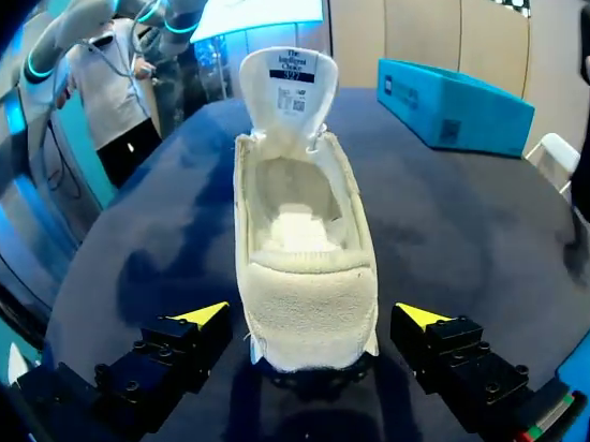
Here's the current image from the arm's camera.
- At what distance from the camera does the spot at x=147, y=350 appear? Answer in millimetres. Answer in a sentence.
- The spot at x=147, y=350 lies at roughly 60mm from the camera.
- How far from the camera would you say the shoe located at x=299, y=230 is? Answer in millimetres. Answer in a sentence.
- Measured from the camera, the shoe located at x=299, y=230 is 206mm away.
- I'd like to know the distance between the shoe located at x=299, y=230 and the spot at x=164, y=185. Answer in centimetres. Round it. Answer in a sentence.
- The direct distance between the shoe located at x=299, y=230 and the spot at x=164, y=185 works out to 29cm.
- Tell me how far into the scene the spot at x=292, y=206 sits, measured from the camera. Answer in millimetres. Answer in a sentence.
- From the viewpoint of this photo, the spot at x=292, y=206 is 222mm away.
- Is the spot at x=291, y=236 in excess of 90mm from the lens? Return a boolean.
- true
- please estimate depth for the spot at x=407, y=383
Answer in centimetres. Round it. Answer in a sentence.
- Measured from the camera, the spot at x=407, y=383 is 12cm away.
